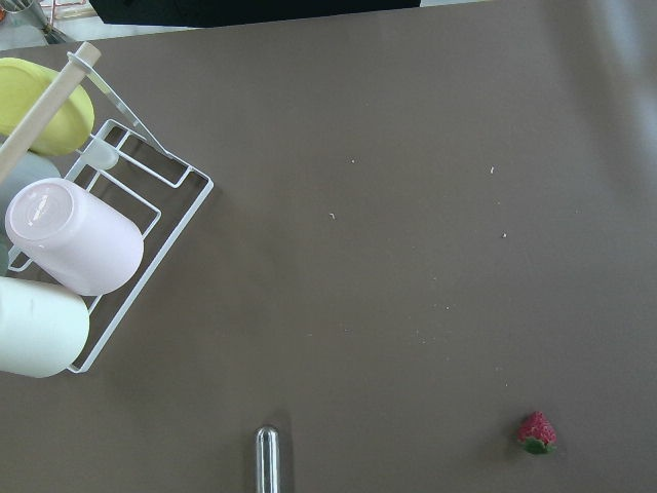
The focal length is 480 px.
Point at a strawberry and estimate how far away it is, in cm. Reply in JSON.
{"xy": [537, 437], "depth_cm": 42.8}
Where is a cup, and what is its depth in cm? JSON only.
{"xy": [78, 238], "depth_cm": 33.2}
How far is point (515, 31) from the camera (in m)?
0.54
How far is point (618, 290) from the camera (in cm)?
47.8
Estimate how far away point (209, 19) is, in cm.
56.3
